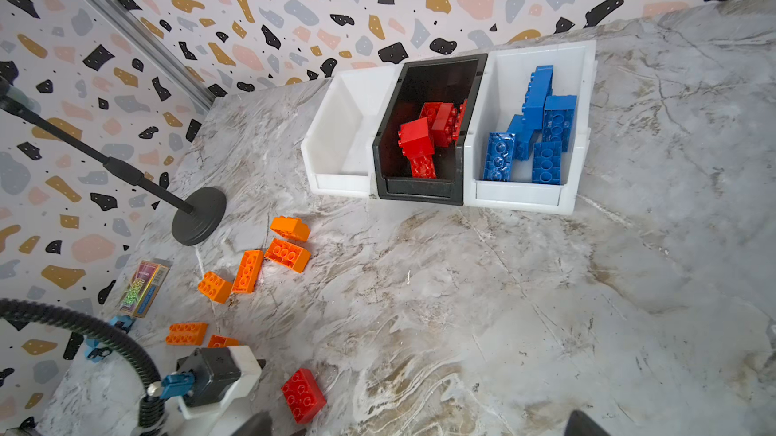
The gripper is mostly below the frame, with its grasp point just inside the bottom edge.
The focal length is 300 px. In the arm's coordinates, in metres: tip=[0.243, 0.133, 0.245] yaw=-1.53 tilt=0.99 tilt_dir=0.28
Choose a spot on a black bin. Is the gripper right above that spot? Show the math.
Black bin: pixel (433, 80)
Spot straight below the gripper: (495, 424)
Offset right in the picture ≈ -0.030 m
Offset up in the picture ≈ 0.404 m
Picture right, in the arm's axes = (cos(yaw), sin(yaw)) = (cos(-1.53), sin(-1.53)) = (0.041, -0.999)
Picture up, in the arm's axes = (-sin(yaw), cos(yaw)) = (0.999, 0.041)
Move = offset right × picture right + offset up × picture up = -0.030 × (0.041, -0.999) + 0.404 × (0.999, 0.041) = (0.402, 0.047) m
Goal = tip + move = (0.243, 0.133) + (0.402, 0.047) = (0.645, 0.180) m
Length of the move = √(0.402² + 0.047²) = 0.405 m
Lined up (within 0.02 m)? 0.405 ≥ 0.02, so no
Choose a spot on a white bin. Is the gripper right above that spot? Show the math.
White bin: pixel (510, 68)
Spot straight below the gripper: (495, 424)
Offset right in the picture ≈ 0.072 m
Offset up in the picture ≈ 0.373 m
Picture right, in the arm's axes = (cos(yaw), sin(yaw)) = (cos(-1.53), sin(-1.53)) = (0.041, -0.999)
Picture up, in the arm's axes = (-sin(yaw), cos(yaw)) = (0.999, 0.041)
Move = offset right × picture right + offset up × picture up = 0.072 × (0.041, -0.999) + 0.373 × (0.999, 0.041) = (0.376, -0.057) m
Goal = tip + move = (0.243, 0.133) + (0.376, -0.057) = (0.619, 0.076) m
Length of the move = √(0.376² + (-0.057)²) = 0.380 m
Lined up (within 0.02 m)? 0.380 ≥ 0.02, so no
